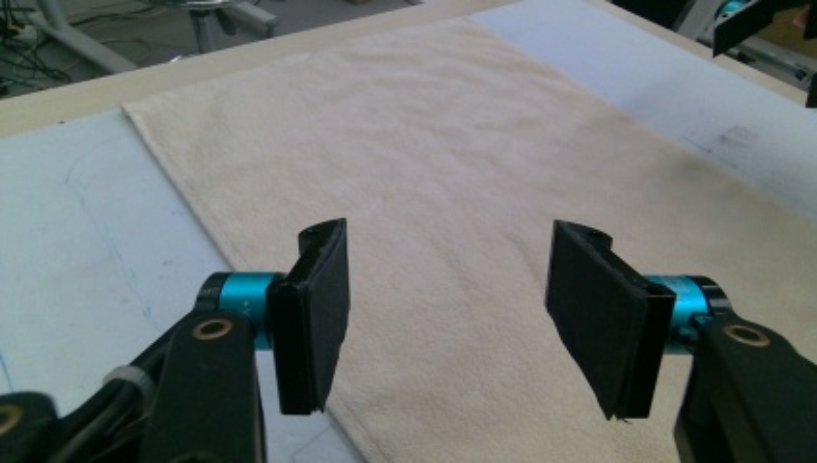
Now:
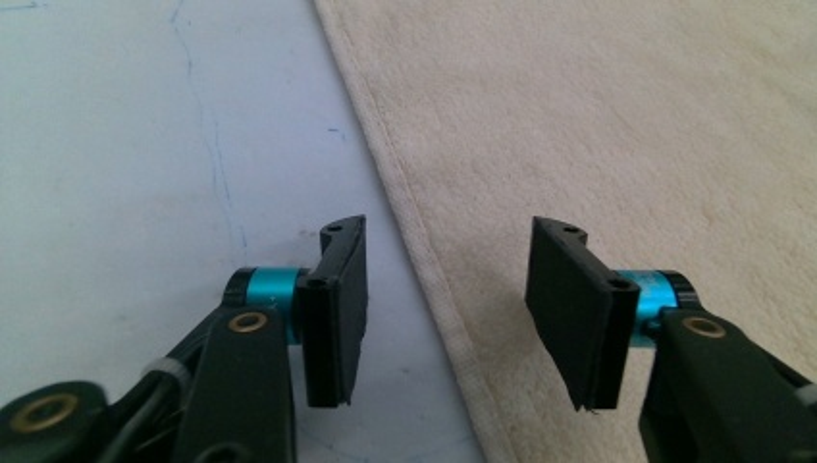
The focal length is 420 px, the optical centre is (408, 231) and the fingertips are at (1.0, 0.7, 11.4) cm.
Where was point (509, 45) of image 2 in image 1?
[269, 144]
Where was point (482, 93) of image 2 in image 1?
[255, 171]
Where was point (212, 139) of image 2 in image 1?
[105, 234]
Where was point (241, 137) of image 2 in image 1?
[122, 229]
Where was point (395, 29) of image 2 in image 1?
[200, 153]
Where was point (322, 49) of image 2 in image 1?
[161, 174]
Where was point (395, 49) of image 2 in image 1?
[202, 163]
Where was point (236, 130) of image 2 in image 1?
[117, 226]
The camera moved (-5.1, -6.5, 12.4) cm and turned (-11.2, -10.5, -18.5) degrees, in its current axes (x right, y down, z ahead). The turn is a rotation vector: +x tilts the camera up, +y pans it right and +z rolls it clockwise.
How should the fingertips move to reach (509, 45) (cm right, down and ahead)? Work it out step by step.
Match in image 1: (269, 144)
Lens distortion: small
Corrected for the turn = (269, 144) rotated by (11.2, 10.5, 18.5) degrees = (391, 30)
Parallax in x = 391 - 509 = -118 px
Pixels from centre = 391 - 408 = -17 px
Depth = (focal length * move right - pixels from centre * move ahead) / parallax = (420 * (-5.1) - (-17) * 12.4) / (-118) = (-2142 - (-210.8)) / (-118) = -1931.2 / (-118) = 16.4 cm
Right of the camera = (x - centre x) * depth / focal length = (509 - 408) * 16.4 / 420 = 3.9 cm
Down from the camera = (y - centre y) * depth / focal length = (45 - 231) * 16.4 / 420 = -7.3 cm
Offset = (right, down, depth) - fingertips = (3.9, -7.3, 16.4) - (1.0, 0.7, 11.4) = (2.9, -8.0, 5.0) cm
Between the fingers? no
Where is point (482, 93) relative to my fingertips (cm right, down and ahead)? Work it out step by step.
Match in image 1: (255, 171)
Lens distortion: small
Corrected for the turn = (255, 171) rotated by (11.2, 10.5, 18.5) degrees = (370, 55)
Parallax in x = 370 - 482 = -112 px
Pixels from centre = 370 - 408 = -38 px
Depth = (focal length * move right - pixels from centre * move ahead) / parallax = (420 * (-5.1) - (-38) * 12.4) / (-112) = (-2142 - (-471.2)) / (-112) = -1670.8 / (-112) = 14.9 cm
Right of the camera = (x - centre x) * depth / focal length = (482 - 408) * 14.9 / 420 = 2.6 cm
Down from the camera = (y - centre y) * depth / focal length = (93 - 231) * 14.9 / 420 = -4.9 cm
Offset = (right, down, depth) - fingertips = (2.6, -4.9, 14.9) - (1.0, 0.7, 11.4) = (1.6, -5.6, 3.5) cm
Between the fingers? no
